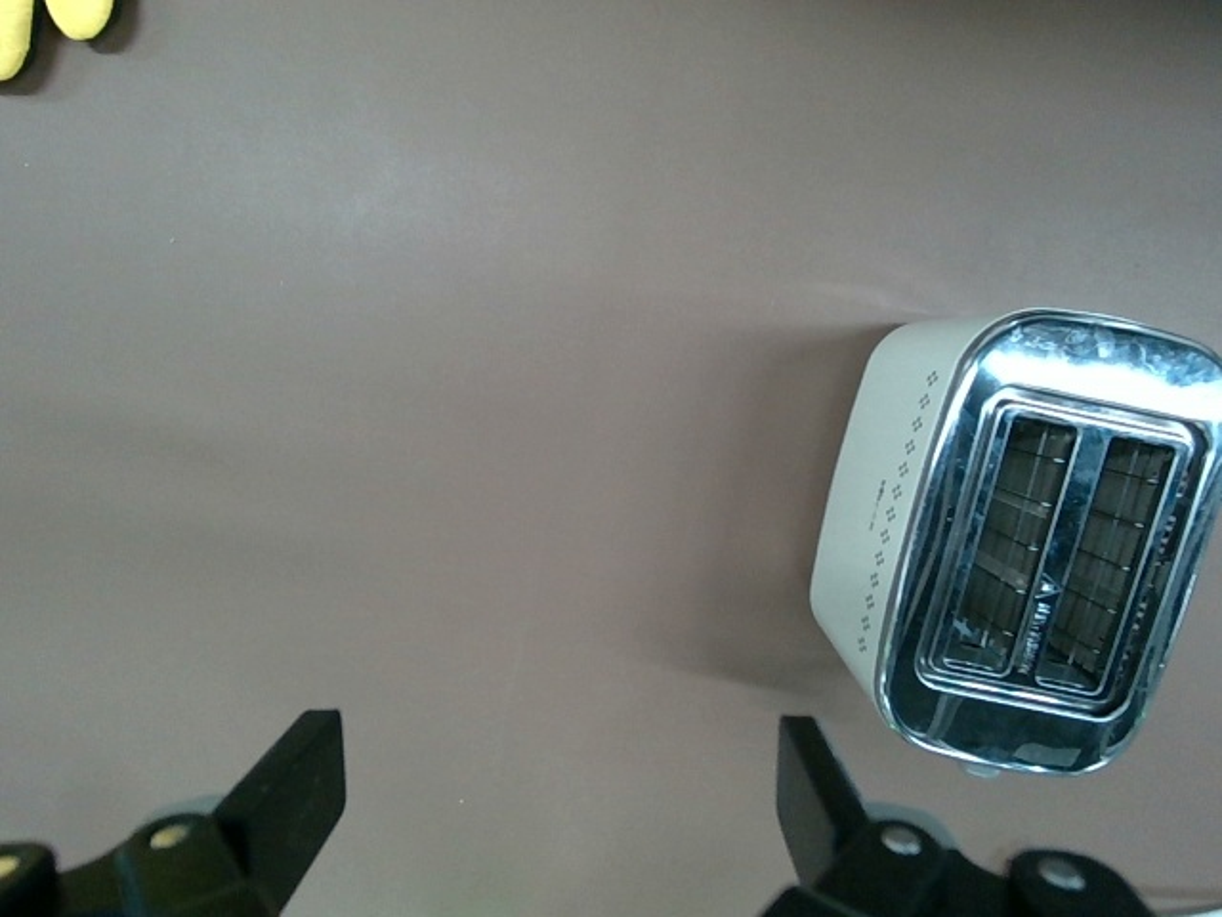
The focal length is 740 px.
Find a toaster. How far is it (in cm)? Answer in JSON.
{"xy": [1024, 497], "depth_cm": 40.2}
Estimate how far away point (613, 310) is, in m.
0.548
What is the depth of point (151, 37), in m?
0.528
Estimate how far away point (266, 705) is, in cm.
59.8
